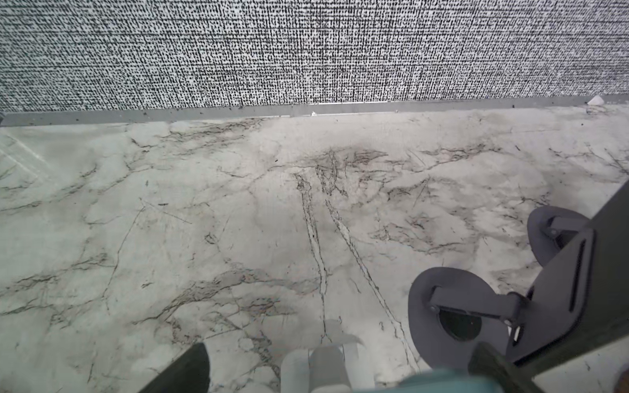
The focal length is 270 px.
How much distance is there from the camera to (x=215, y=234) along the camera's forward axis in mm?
256

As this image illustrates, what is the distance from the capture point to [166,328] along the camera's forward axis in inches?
8.50

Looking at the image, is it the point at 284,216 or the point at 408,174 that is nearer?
the point at 284,216

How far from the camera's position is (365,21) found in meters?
0.308

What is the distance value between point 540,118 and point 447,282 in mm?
269

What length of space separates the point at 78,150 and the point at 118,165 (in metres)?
0.051

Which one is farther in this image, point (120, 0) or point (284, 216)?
point (120, 0)

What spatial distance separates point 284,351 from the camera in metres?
0.204

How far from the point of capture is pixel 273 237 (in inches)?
9.95

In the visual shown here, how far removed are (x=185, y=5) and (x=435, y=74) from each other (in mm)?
304

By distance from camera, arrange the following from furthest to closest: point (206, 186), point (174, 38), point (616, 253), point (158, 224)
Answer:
point (174, 38)
point (206, 186)
point (158, 224)
point (616, 253)

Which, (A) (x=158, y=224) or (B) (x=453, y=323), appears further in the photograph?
(A) (x=158, y=224)

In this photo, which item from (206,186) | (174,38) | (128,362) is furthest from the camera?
(174,38)

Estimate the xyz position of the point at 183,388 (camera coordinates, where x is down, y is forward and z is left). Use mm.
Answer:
(52, 78, 37)

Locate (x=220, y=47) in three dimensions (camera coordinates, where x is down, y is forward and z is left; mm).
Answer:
(-160, 325, 106)

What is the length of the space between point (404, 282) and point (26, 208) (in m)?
0.357

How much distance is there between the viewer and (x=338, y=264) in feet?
0.779

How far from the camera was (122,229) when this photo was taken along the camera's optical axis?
0.261 metres

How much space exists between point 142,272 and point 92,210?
87 mm

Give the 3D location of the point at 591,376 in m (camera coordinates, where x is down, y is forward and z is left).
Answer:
(0.131, 0.184, -0.216)

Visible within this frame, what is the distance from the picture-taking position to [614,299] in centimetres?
8.4

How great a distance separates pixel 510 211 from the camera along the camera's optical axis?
26.1 cm

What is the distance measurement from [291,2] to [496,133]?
27.9 centimetres
